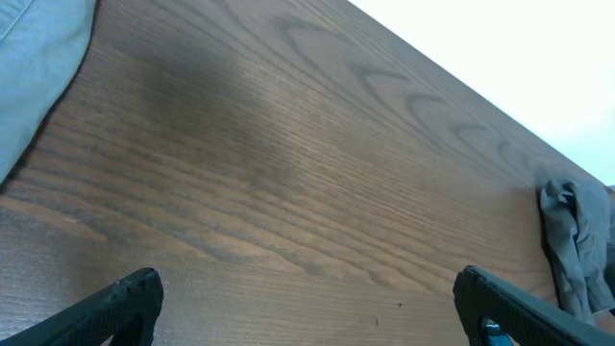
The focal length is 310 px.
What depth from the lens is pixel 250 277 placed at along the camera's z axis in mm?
262

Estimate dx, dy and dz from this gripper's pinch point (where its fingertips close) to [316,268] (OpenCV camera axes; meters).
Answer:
(0.007, 0.058, 0.205)

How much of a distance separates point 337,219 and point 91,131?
228 millimetres

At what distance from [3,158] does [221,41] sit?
191 millimetres

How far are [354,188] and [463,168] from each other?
23.6cm

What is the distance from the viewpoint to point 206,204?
10.08 inches

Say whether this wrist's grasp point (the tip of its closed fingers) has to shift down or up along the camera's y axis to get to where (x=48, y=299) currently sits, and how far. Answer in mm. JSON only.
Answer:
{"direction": "down", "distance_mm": 44}

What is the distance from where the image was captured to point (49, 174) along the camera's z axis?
0.667ft

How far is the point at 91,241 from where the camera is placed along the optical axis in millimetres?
208

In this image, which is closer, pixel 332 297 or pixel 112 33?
pixel 112 33

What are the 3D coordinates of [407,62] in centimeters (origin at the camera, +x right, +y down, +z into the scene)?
(14.6, -16.5, 46.5)

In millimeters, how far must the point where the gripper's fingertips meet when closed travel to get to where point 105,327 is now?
52

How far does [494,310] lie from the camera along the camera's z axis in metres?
0.076

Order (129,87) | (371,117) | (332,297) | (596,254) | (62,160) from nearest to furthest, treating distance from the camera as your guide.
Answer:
(62,160), (129,87), (332,297), (371,117), (596,254)

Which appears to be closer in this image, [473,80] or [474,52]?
[474,52]

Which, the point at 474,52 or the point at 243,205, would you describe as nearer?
the point at 243,205

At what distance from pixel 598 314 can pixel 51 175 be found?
81.8 cm

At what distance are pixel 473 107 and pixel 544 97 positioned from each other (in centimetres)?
13.0

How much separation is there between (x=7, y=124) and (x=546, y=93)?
69.8 cm

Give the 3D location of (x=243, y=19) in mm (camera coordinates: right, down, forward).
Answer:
(-69, -157, 318)

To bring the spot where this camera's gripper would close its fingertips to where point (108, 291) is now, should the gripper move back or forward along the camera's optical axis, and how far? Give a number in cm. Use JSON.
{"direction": "back", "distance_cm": 2.2}

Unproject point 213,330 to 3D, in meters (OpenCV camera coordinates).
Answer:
(-0.074, 0.120, 0.238)

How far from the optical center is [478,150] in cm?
52.5

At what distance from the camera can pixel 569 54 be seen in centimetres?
45.2

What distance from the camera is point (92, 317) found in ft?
0.217

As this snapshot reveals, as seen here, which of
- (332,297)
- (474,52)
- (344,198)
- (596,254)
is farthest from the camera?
(596,254)

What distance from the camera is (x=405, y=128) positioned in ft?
1.397
